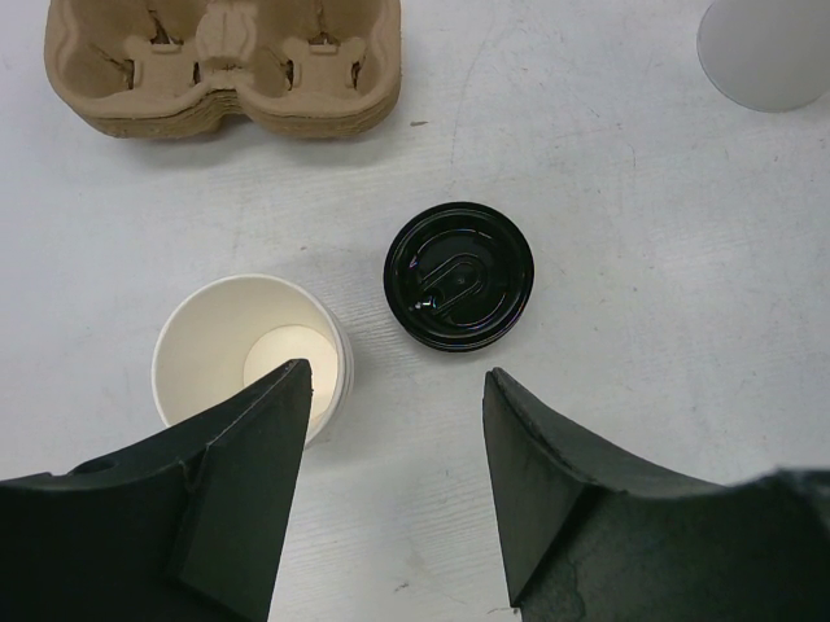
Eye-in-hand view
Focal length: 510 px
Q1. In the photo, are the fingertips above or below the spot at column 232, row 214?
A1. The fingertips appear below the spot at column 232, row 214 in the photo.

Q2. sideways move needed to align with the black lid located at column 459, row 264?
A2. Laterally, the black lid located at column 459, row 264 lies away from the gripper tips by 3.2cm to the right.

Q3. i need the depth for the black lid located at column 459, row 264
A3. The black lid located at column 459, row 264 appears at a camera distance of 31.8cm.

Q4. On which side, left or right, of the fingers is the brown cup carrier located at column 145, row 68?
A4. To bring the tool in line with the brown cup carrier located at column 145, row 68, nudge it left.

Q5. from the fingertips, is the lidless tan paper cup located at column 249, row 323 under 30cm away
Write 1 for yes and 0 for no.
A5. 1

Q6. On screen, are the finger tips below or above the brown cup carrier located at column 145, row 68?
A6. In the picture, the finger tips are below the brown cup carrier located at column 145, row 68.

